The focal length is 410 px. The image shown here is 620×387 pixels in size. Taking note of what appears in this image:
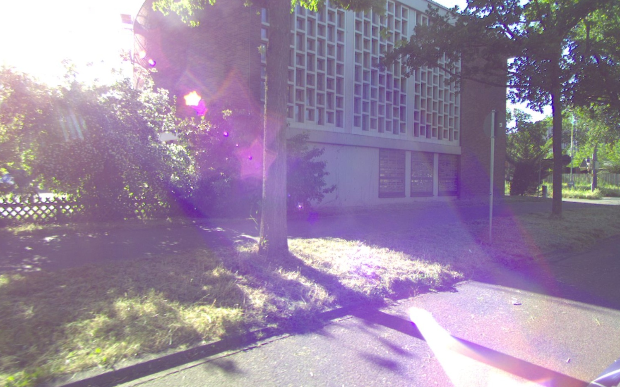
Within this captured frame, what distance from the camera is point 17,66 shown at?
8949mm

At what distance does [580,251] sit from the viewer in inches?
376

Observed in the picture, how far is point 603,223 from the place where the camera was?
537 inches

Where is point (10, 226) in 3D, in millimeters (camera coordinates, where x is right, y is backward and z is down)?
(-7202, -9350, 781)

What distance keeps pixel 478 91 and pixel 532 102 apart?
2.99 m

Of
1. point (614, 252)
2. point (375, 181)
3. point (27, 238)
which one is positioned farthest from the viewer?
point (375, 181)

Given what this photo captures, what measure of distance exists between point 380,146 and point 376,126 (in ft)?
3.15

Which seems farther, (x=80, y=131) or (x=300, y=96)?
(x=300, y=96)

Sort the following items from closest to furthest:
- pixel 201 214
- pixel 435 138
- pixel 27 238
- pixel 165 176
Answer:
pixel 27 238 < pixel 165 176 < pixel 201 214 < pixel 435 138

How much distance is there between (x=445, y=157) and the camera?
23.7m

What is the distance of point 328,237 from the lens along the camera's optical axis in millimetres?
8913

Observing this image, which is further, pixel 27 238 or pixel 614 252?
pixel 614 252

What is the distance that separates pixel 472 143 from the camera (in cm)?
2519

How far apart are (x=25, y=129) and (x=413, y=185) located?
56.8ft

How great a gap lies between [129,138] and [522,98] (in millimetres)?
21827

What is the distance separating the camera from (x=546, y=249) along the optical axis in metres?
9.33

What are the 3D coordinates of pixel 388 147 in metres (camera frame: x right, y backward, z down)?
(3.77, -20.23, -2.14)

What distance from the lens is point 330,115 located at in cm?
1775

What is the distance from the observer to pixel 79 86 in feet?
33.9

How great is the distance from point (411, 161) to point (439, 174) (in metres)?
2.72

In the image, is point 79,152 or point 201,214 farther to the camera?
point 201,214

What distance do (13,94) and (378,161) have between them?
14781 mm

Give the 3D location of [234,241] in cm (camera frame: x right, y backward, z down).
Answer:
(-159, -855, 97)
